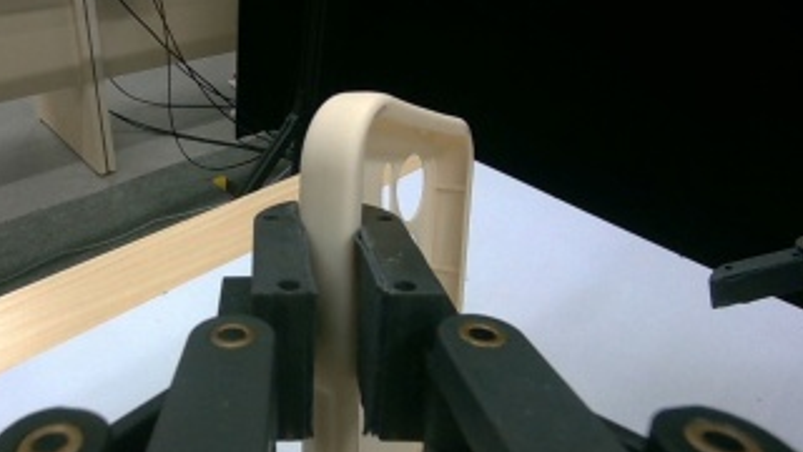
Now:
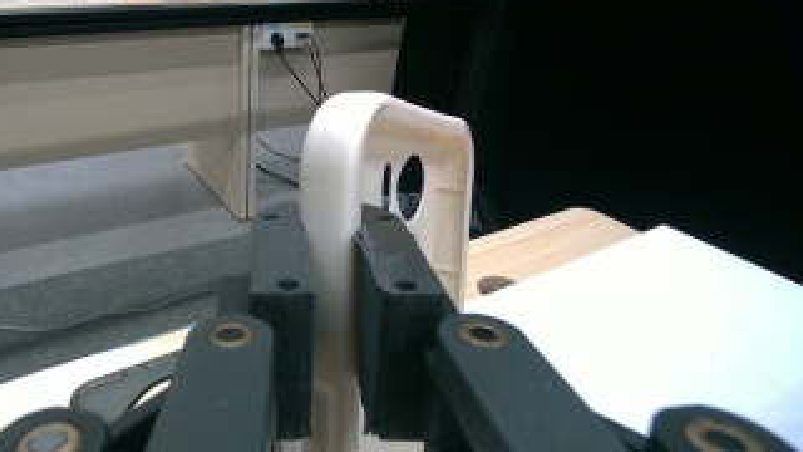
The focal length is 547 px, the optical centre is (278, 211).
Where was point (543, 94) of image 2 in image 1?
[381, 23]
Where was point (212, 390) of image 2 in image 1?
on the gripper
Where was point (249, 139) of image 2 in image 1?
[96, 88]
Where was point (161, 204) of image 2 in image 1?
[13, 166]
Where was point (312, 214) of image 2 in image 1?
moved
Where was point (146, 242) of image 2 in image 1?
out of view
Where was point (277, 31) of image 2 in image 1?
out of view
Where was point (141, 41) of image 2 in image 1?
out of view
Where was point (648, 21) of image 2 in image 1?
out of view
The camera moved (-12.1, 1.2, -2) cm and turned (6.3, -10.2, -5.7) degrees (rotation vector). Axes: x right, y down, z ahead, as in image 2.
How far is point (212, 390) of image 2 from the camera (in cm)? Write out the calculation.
Match in image 1: it moves with the camera, so can't triangulate
Depth ≈ 6.0 cm
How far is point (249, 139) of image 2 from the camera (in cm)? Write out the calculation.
Match in image 1: (96, 88)
Lens distortion: small
With the camera's turn undone = (96, 88) rotated by (-6.3, 10.2, 5.7) degrees = (211, 142)
Disparity in x = 211 - 249 = -38 px
Pixels from centre = 211 - 278 = -67 px
Depth = (focal length * move right - pixels from centre * move ahead) / disparity = (547 * (-12.1) - (-67) * (-2)) / (-38) = (-6618.7 - 134) / (-38) = -6752.7 / (-38) = 177.7 cm
